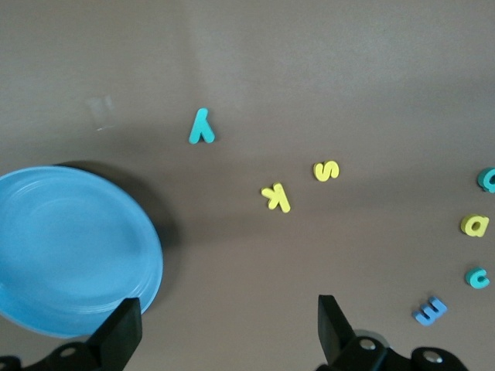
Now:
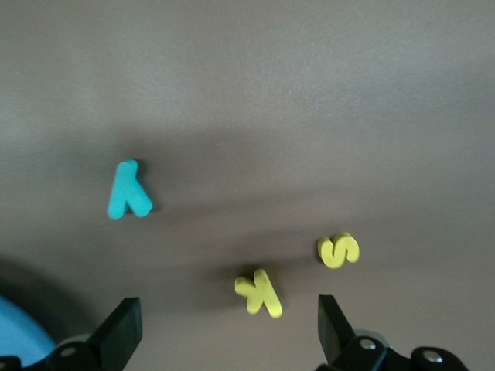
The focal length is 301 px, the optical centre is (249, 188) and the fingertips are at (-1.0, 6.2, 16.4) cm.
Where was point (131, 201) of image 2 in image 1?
[204, 133]
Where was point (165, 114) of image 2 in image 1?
[225, 81]
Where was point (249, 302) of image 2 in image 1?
[270, 201]
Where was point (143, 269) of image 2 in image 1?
[206, 176]
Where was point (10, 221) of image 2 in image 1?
[128, 143]
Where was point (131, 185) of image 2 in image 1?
[204, 123]
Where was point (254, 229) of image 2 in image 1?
[275, 154]
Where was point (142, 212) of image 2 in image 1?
[209, 140]
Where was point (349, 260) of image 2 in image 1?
[332, 177]
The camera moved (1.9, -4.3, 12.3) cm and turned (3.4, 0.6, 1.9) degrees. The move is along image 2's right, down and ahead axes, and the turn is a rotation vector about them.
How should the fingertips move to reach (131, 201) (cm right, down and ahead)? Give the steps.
Match in image 1: (204, 133)
Lens distortion: small
With the camera's turn undone = (204, 133) rotated by (-3.4, -0.6, -1.9) degrees = (200, 153)
Parallax in x = 200 - 131 = 69 px
Pixels from centre = 200 - 249 = -49 px
Depth = (focal length · move right - pixels from centre · move ahead) / parallax = (301 · 1.9 - (-49) · 12.3) / 69 = (571.9 - (-602.7)) / 69 = 1174.6 / 69 = 17.0 cm
Right of the camera = (x - centre x) · depth / focal length = (131 - 249) · 17.0 / 301 = -6.7 cm
Down from the camera = (y - centre y) · depth / focal length = (201 - 188) · 17.0 / 301 = 0.7 cm
From the fingertips = (right, down, depth) - fingertips = (-6.7, 0.7, 17.0) - (-1.0, 6.2, 16.4) = (-5.7, -5.5, 0.6) cm
Between the fingers? no
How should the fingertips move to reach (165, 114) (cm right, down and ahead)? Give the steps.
Match in image 1: (225, 81)
Lens distortion: small
With the camera's turn undone = (225, 81) rotated by (-3.4, -0.6, -1.9) degrees = (219, 102)
Parallax in x = 219 - 165 = 54 px
Pixels from centre = 219 - 249 = -30 px
Depth = (focal length · move right - pixels from centre · move ahead) / parallax = (301 · 1.9 - (-30) · 12.3) / 54 = (571.9 - (-369)) / 54 = 940.9 / 54 = 17.4 cm
Right of the camera = (x - centre x) · depth / focal length = (165 - 249) · 17.4 / 301 = -4.9 cm
Down from the camera = (y - centre y) · depth / focal length = (114 - 188) · 17.4 / 301 = -4.3 cm
From the fingertips = (right, down, depth) - fingertips = (-4.9, -4.3, 17.4) - (-1.0, 6.2, 16.4) = (-3.9, -10.5, 1.0) cm
Between the fingers? no
